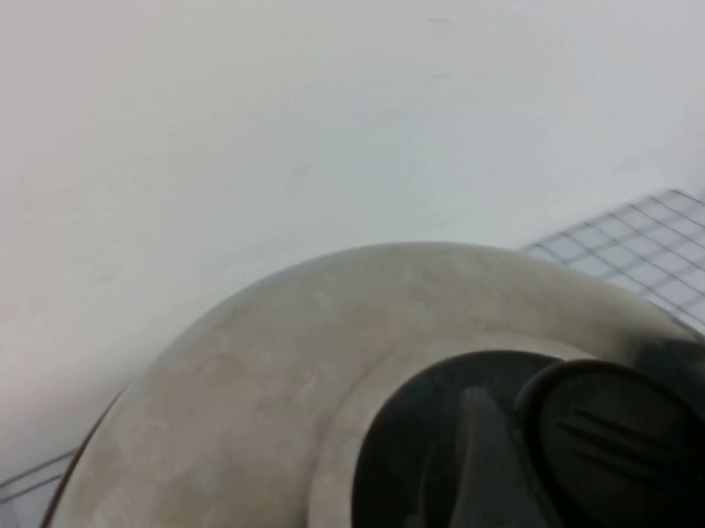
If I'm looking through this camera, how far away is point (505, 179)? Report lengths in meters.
0.652 meters
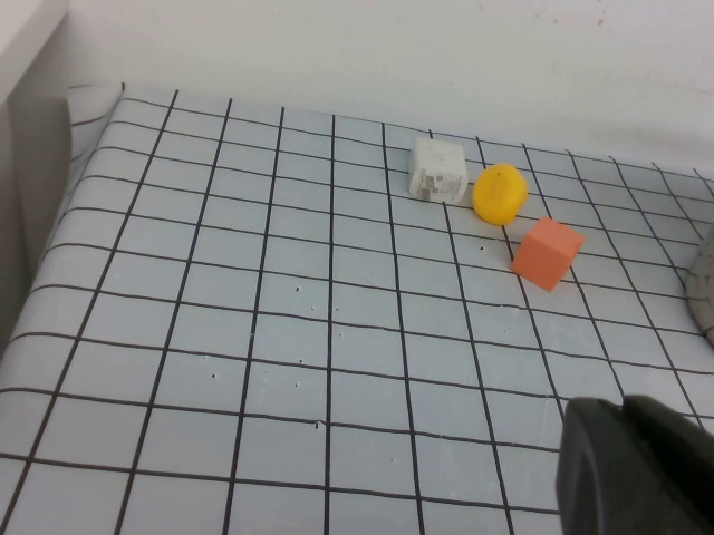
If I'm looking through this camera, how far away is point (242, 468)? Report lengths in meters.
0.345 meters
